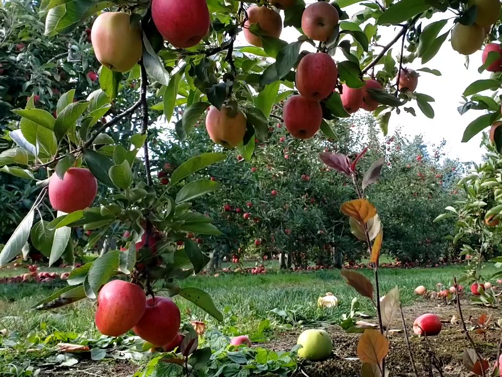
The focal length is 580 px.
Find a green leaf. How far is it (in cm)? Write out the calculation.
Pixel: (195, 165)
Opposite edges: (170, 181), (221, 153)
Size in pixels = √((221 - 170)² + (181 - 153)²) = 58 px
Physical size ≈ 7.9 cm
Distance from the camera = focal length × physical size / size in pixels = 580 × 7.9 / 58 = 79.0 cm
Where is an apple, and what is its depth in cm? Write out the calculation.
Pixel: (116, 41)
Opposite edges: (105, 12), (127, 71)
Size in pixels = √((127 - 105)² + (71 - 12)²) = 63 px
Physical size ≈ 8.1 cm
Distance from the camera = focal length × physical size / size in pixels = 580 × 8.1 / 63 = 74.6 cm
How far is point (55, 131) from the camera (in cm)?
77.7
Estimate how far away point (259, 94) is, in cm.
102.6
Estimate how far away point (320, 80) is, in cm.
83.8
